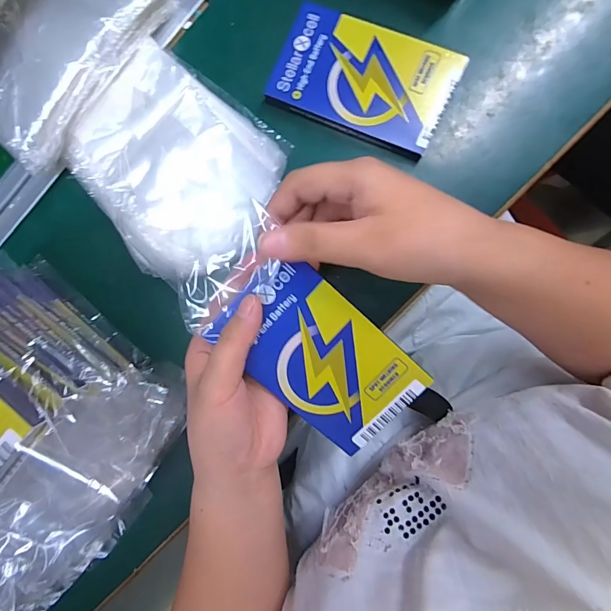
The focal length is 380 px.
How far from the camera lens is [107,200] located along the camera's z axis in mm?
293

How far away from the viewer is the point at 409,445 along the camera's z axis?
0.27 meters

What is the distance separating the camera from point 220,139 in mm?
291

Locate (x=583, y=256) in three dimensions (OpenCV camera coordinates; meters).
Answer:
(0.157, -0.028, 0.227)

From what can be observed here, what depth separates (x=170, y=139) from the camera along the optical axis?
28.8cm

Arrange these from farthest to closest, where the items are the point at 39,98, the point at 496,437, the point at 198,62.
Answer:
the point at 198,62 → the point at 39,98 → the point at 496,437

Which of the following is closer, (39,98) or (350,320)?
(350,320)

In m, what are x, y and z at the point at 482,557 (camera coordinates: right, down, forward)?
(0.087, 0.125, 0.198)

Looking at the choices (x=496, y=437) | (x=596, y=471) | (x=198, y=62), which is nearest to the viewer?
(x=596, y=471)

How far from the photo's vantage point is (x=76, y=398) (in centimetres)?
21.7

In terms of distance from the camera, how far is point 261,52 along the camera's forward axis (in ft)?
1.00

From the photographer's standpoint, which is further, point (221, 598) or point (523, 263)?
point (221, 598)

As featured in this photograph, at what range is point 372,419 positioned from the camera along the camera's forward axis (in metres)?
0.26

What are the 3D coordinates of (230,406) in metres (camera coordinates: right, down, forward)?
(-0.043, 0.057, 0.213)

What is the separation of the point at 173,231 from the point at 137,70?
0.454ft

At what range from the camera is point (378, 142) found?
0.29 m

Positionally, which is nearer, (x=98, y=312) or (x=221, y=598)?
(x=221, y=598)

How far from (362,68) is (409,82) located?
37 millimetres

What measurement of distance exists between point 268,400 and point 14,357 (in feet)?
0.51

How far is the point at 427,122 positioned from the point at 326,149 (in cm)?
7.7

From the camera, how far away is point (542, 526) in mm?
190

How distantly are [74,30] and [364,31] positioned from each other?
224mm

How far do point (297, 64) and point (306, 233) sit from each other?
177 mm
